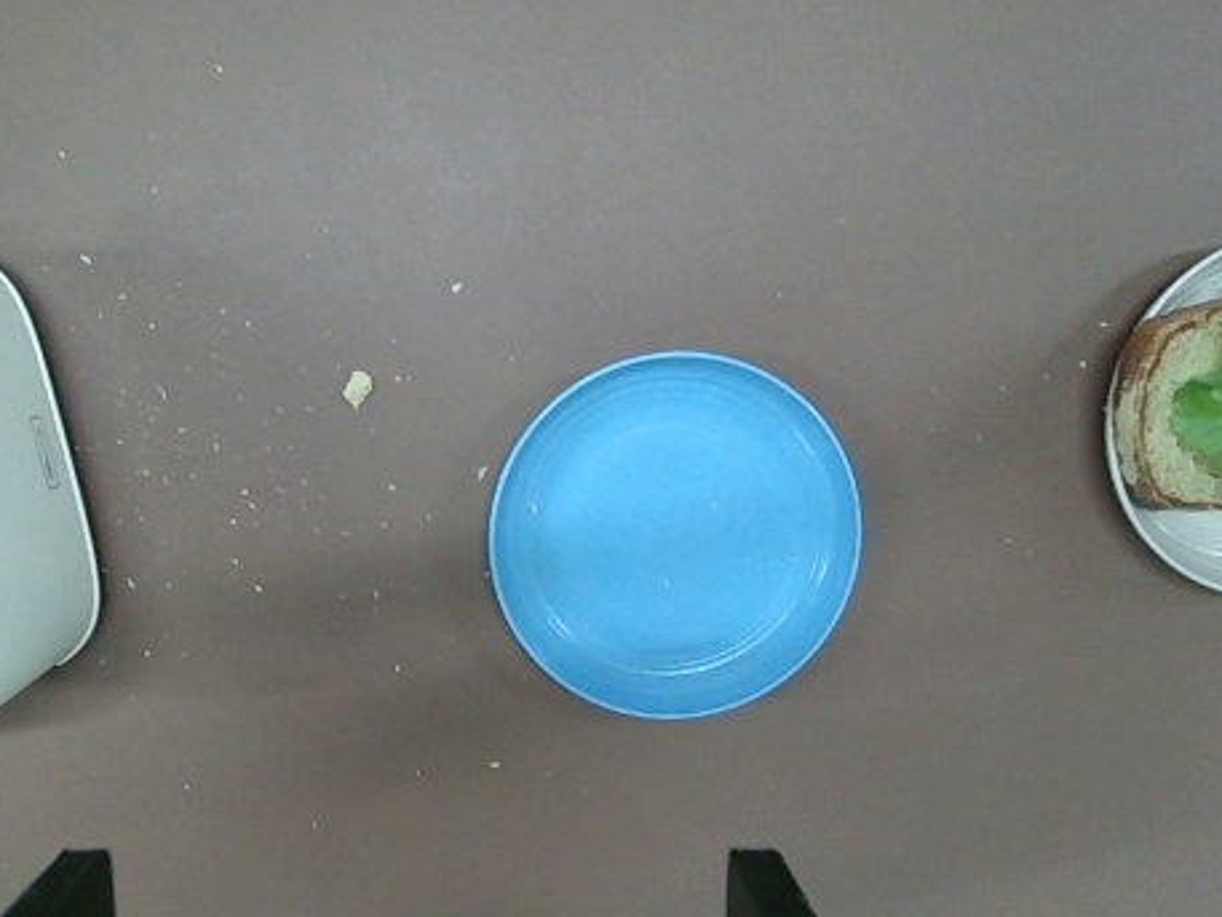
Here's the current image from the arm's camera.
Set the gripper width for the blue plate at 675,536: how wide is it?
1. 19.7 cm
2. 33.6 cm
1
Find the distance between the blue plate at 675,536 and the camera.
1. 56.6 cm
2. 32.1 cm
1
